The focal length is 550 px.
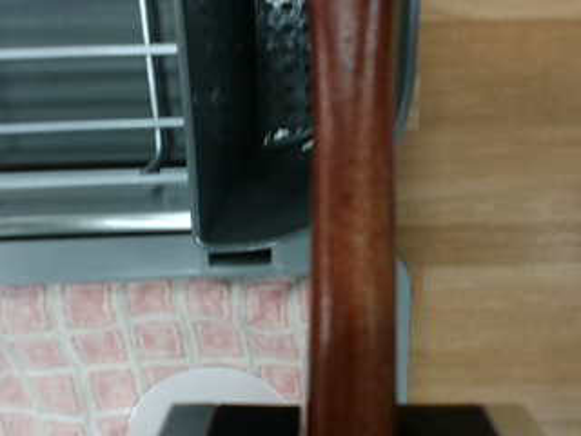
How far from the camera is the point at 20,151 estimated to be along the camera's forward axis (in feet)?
0.814

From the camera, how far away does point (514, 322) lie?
1.075 ft

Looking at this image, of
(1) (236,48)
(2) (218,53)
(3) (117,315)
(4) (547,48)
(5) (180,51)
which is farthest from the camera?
(4) (547,48)

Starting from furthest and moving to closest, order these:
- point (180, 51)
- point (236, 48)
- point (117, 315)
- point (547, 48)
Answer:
point (547, 48)
point (117, 315)
point (236, 48)
point (180, 51)

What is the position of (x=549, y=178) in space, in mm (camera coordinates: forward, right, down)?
(300, 134, -20)

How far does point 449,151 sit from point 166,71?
14.9 centimetres

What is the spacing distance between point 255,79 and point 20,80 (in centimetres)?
10.6

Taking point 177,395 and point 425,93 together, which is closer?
point 177,395

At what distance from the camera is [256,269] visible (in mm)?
183

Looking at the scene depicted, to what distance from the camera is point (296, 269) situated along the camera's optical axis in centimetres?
18.4

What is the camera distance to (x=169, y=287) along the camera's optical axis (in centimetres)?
20.2

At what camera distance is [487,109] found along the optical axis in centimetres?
28.7

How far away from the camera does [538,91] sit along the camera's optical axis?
286mm

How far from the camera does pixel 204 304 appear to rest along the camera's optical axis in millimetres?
204

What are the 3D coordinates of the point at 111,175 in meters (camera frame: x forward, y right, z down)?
(0.219, -0.074, -0.016)

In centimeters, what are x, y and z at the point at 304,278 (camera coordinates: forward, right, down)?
(19.8, 0.2, 2.2)

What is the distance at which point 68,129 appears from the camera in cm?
23.4

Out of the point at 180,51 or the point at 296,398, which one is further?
the point at 296,398

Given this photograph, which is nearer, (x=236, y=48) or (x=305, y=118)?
(x=236, y=48)

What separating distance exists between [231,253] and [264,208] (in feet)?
0.080

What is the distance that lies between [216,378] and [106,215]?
85 mm

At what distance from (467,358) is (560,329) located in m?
0.057

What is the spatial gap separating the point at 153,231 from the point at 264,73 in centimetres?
8.6
